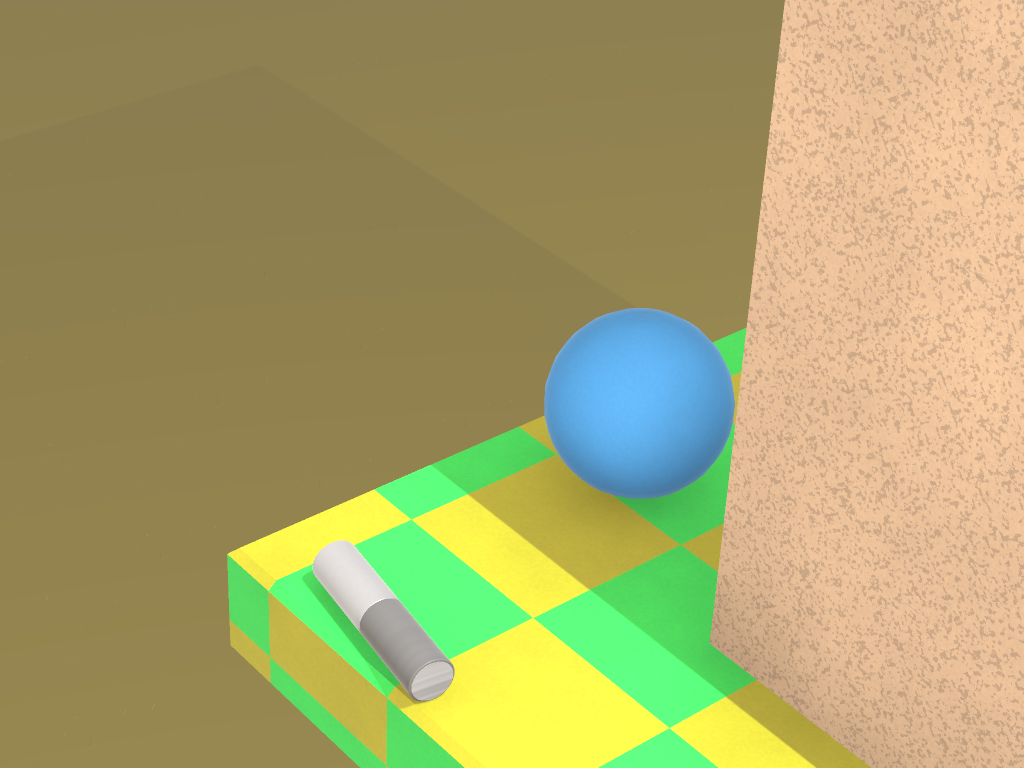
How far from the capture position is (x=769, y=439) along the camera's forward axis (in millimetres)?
435

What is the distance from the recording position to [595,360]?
49.1 cm

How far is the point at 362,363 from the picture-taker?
2.224 metres

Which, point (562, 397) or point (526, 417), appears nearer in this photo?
point (562, 397)

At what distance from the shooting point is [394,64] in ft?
9.137

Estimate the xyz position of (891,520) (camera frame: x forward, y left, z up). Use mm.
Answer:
(414, -70, -25)

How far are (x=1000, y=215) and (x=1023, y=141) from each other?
1.4 centimetres

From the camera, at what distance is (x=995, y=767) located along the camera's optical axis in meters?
0.414

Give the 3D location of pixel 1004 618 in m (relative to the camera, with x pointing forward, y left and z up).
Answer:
(0.399, -0.087, -0.041)

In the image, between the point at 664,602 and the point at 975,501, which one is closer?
the point at 975,501

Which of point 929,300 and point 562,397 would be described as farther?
point 562,397

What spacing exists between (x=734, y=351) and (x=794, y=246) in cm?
15.7

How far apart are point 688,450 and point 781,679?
5.9 centimetres

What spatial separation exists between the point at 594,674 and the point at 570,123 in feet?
7.351

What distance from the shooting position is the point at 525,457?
20.68 inches

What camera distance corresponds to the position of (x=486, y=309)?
91.24 inches

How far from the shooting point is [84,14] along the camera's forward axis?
2.868 meters

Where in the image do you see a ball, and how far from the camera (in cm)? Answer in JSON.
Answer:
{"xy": [639, 403], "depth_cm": 48.6}
